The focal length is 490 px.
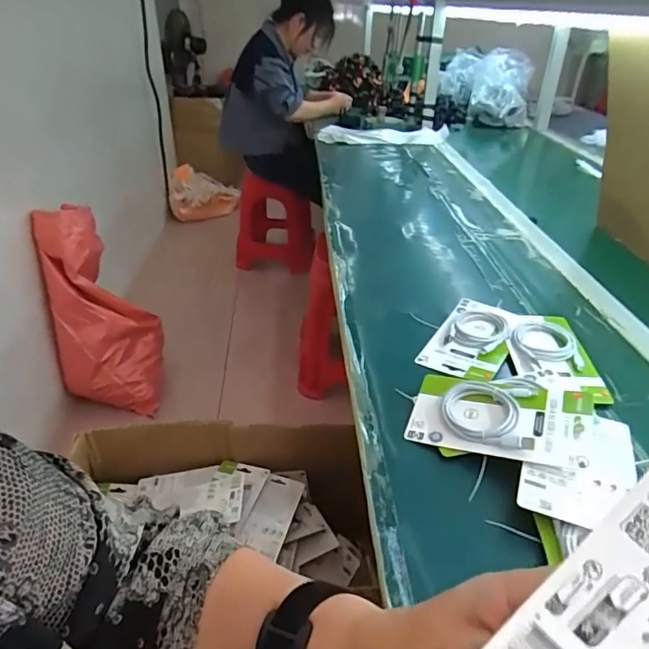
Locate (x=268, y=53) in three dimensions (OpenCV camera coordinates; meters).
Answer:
(-0.225, -1.097, 1.975)

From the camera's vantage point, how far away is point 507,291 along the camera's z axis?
82.7cm

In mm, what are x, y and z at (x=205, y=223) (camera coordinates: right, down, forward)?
(-675, -570, 2761)

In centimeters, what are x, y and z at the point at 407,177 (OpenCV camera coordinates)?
(24.5, -43.3, 144.1)

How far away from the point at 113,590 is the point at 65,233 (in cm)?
130.4

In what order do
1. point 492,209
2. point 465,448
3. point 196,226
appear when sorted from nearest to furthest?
point 465,448 → point 492,209 → point 196,226

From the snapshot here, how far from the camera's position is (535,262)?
35.53 inches

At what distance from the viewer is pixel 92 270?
4.970 feet

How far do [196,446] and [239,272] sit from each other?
5.578 feet

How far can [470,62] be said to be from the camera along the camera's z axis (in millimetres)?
2138

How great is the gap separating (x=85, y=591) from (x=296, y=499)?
649 millimetres

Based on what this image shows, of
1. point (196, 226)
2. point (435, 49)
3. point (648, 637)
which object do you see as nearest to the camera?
point (648, 637)

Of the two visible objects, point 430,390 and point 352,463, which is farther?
point 352,463

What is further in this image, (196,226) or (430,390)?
(196,226)

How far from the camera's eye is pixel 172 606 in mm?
306

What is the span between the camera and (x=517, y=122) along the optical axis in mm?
1916

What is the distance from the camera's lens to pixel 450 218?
1081mm

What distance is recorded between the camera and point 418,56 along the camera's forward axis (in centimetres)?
181.5

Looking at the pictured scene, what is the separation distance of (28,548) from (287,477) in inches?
28.69

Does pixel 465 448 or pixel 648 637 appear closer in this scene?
pixel 648 637

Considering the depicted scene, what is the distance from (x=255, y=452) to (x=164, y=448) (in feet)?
0.581

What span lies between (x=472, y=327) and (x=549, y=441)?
25.1 cm

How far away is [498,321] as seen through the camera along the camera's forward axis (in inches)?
27.48
